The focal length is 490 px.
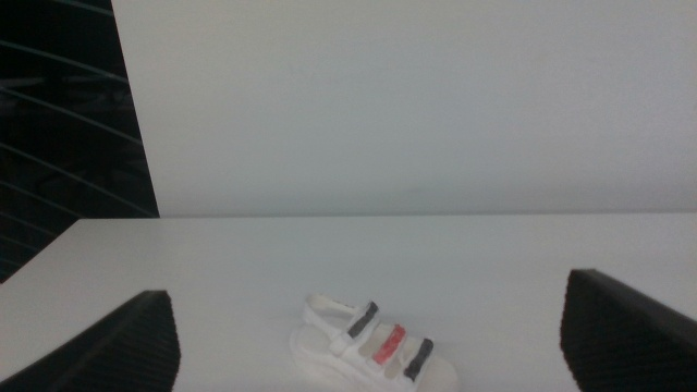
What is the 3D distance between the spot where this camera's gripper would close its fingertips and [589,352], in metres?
0.049

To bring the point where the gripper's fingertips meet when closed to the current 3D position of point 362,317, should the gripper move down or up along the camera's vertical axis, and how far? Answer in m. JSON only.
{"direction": "down", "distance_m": 0.058}

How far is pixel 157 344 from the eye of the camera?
0.108 metres

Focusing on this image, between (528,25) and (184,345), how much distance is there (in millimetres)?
483

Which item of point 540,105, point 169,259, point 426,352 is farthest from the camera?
point 540,105

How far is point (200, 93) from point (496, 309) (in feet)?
1.356

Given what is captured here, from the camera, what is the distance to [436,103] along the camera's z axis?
596 millimetres

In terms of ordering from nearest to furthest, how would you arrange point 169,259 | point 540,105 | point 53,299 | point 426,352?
point 426,352 → point 53,299 → point 169,259 → point 540,105

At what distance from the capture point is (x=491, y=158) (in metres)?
0.627

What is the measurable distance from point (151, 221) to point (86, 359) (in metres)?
0.556

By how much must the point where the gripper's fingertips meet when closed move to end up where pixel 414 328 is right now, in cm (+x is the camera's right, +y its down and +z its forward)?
(4.7, 8.0, 29.3)

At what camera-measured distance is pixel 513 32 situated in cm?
55.9

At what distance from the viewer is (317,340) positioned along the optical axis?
397mm

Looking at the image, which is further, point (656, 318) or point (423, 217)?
point (423, 217)

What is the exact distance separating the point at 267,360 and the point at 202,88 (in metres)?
0.350

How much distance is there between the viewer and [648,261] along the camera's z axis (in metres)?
0.508

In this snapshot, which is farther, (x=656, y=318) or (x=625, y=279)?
(x=625, y=279)

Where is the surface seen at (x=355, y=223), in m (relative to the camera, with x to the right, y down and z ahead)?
(0.002, 0.030, 0.584)

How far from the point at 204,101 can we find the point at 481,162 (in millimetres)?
353

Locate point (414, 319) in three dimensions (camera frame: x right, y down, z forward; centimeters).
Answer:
(5.2, 10.4, 42.2)

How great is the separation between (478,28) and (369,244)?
0.892 ft

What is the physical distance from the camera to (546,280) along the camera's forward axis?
1.551ft

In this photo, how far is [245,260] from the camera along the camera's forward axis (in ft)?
1.694

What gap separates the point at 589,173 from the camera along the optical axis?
0.633m

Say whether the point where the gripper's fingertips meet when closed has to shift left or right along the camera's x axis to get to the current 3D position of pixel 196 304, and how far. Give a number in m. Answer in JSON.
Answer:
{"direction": "left", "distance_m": 0.147}

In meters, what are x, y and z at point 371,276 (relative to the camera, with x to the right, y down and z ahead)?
(0.018, 0.076, 0.485)

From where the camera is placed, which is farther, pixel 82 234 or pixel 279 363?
pixel 82 234
